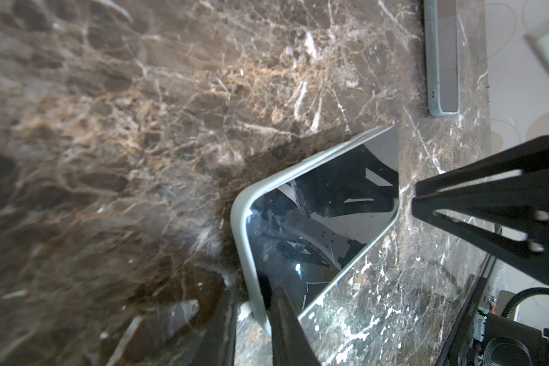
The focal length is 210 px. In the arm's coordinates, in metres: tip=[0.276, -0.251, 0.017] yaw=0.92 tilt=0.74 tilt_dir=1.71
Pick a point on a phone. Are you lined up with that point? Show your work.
Phone: pixel (310, 217)
Where the gripper would land if lowered straight down: (251, 301)
Gap right in the image ~ 0.033 m
Gap up in the image ~ 0.034 m
Image right, in the arm's axes = (cos(yaw), sin(yaw)) = (cos(0.92), sin(0.92)) = (0.606, 0.796)
Image up, in the arm's axes = (-sin(yaw), cos(yaw)) = (-0.796, 0.606)
Move = gap right * image right + gap up * image up = 0.033 * (0.606, 0.796) + 0.034 * (-0.796, 0.606) = (-0.007, 0.047) m
New position = tip + move = (0.276, -0.251) + (-0.007, 0.047) = (0.269, -0.204) m
Length of the move = sqrt((-0.007)**2 + 0.047**2) = 0.048 m
Lined up (within 0.02 m)? 0.048 >= 0.02, so no
